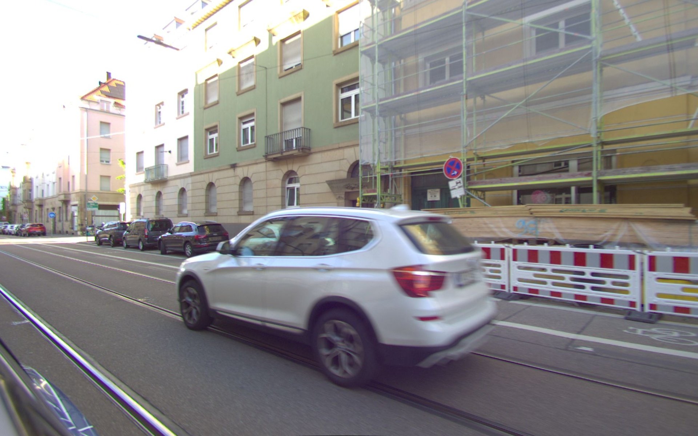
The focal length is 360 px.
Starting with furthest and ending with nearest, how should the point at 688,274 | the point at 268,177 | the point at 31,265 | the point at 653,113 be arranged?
the point at 268,177, the point at 31,265, the point at 653,113, the point at 688,274

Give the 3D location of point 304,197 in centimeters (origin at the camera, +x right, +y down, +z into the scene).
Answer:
(-185, -90, 1733)

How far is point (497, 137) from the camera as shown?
1148 centimetres

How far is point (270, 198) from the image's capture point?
62.3 feet

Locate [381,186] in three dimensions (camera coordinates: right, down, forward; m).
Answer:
(1.47, -1.16, 14.06)

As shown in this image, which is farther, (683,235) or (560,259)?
(560,259)

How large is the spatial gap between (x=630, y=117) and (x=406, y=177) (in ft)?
21.9

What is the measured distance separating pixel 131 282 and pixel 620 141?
13.1m

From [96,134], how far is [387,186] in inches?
1747

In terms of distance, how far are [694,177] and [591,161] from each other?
2.66 meters

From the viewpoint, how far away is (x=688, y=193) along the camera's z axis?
8.60m

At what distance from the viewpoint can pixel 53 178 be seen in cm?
5209

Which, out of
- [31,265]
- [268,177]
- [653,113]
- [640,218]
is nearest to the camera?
[640,218]

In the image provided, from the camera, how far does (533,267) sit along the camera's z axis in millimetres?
2565

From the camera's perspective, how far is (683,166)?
8.66 meters

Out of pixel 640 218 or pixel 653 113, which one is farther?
pixel 653 113

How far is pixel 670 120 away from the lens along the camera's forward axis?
880cm

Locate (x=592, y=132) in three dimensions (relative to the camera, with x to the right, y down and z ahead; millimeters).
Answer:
(6040, -1987, 8813)

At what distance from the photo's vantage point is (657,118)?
8.95m

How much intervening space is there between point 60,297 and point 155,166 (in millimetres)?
23719

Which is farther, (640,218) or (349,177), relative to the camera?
(349,177)

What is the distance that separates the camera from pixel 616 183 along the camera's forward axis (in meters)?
8.88

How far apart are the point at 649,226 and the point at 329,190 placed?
38.0ft
